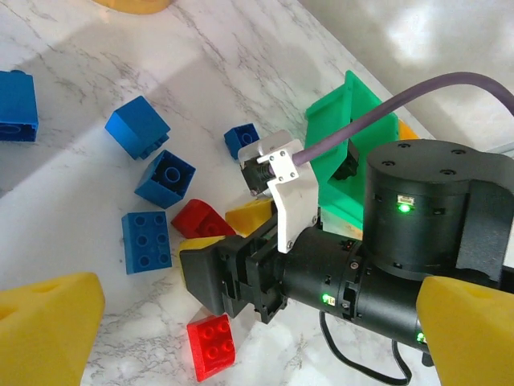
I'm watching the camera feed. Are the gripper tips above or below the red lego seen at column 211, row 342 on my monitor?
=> above
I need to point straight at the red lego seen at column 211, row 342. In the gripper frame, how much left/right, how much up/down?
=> left 40 millimeters and down 165 millimeters
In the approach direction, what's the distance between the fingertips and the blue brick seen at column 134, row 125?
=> 184 millimeters
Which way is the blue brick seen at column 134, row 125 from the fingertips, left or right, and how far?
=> left 105 millimeters
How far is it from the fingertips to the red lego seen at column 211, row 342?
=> 195 millimeters
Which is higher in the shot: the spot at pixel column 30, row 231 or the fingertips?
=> the spot at pixel column 30, row 231
